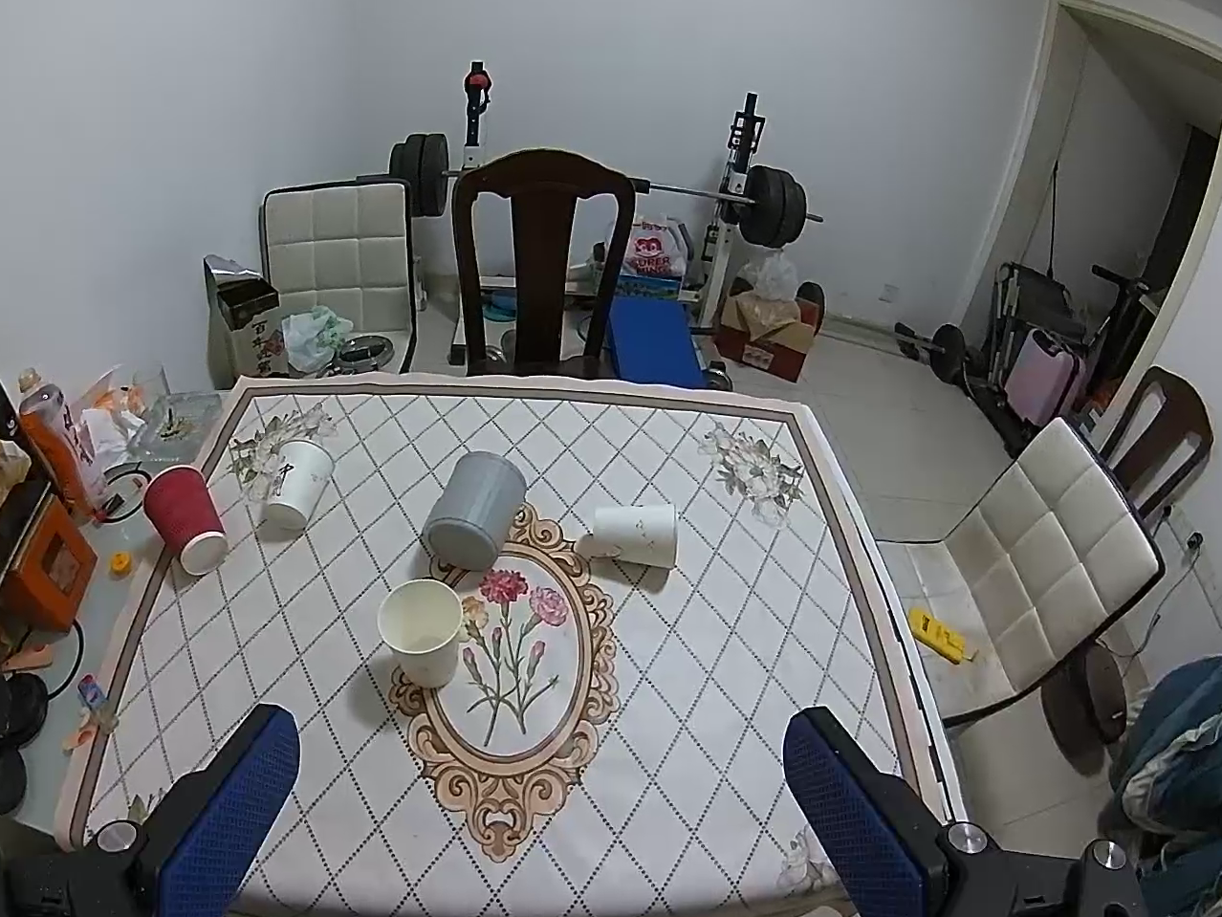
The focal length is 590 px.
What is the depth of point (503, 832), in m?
0.447
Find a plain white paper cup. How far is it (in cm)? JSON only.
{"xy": [633, 536], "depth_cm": 59.5}
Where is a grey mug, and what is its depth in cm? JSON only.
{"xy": [473, 511], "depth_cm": 57.2}
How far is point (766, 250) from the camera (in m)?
1.943
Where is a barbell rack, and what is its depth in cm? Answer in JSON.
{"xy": [736, 190], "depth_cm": 182.9}
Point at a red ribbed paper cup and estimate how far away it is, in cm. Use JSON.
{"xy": [186, 517], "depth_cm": 56.0}
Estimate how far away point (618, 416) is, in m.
0.801
